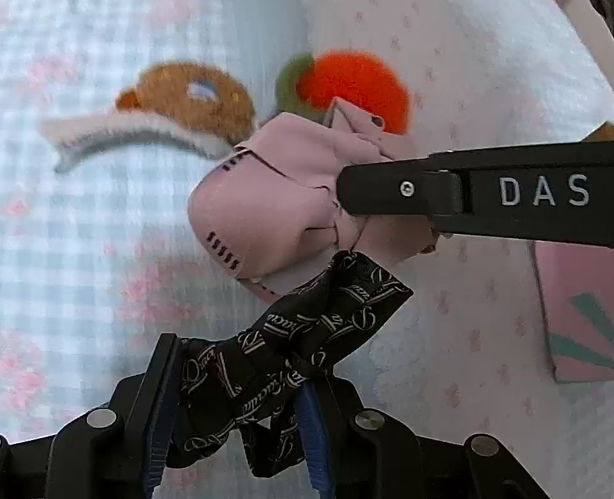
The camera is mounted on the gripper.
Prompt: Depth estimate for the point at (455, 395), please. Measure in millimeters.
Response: Looks like 227 millimeters.

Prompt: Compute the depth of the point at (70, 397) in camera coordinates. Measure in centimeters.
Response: That's 16.2 centimeters.

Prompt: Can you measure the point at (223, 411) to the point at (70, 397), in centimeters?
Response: The distance is about 11.9 centimeters.

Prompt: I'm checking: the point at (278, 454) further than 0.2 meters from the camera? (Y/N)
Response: N

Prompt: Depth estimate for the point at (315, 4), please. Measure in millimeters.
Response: The depth is 299 millimeters.

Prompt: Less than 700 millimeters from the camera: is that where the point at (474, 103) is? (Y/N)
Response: Y

